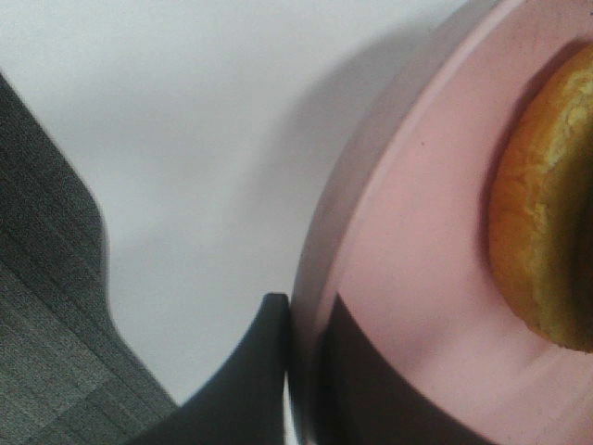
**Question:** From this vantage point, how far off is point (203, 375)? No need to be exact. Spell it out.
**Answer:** Two hundred fifteen millimetres

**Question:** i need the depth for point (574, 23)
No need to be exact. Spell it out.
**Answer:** One hundred thirty-one millimetres

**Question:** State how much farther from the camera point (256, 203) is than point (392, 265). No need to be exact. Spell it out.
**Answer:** Sixty-nine millimetres

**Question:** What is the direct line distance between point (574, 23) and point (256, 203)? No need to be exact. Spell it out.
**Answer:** One hundred twenty-eight millimetres

